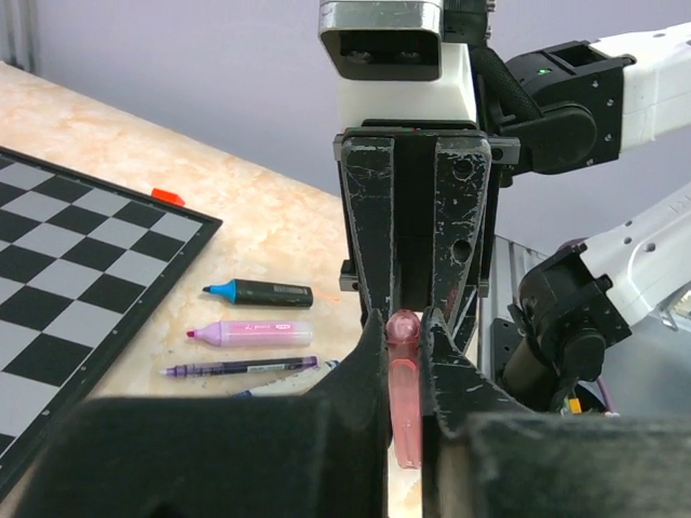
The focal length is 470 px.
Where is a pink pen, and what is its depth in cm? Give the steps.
Position in the image: (228, 334)
Opposite edges: (187, 334), (312, 334)
Span in the image = 312 - 187 = 125 px
Physical span ~ 10.3 cm
Depth = focal length * physical span / span in the image = 470 * 10.3 / 125 = 38.7 cm
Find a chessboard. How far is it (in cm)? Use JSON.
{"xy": [69, 250], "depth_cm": 37.9}
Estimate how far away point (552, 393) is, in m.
0.411
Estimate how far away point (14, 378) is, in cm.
28.6
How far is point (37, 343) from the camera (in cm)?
30.8
